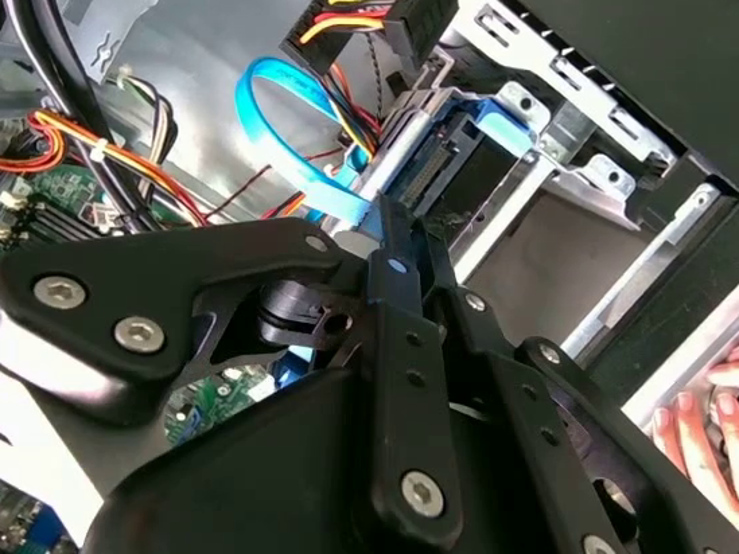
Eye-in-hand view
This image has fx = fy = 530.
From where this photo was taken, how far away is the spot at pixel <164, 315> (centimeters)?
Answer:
Roughly 7.7 centimeters.
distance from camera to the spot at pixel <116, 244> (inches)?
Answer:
Approximately 3.3 inches.
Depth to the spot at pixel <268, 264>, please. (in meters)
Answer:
It's 0.100 meters away.
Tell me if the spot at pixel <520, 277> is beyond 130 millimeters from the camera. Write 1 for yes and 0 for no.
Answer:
1
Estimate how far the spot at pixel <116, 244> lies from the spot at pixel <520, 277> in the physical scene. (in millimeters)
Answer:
About 220 millimeters.
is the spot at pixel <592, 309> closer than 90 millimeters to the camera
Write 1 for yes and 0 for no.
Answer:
0
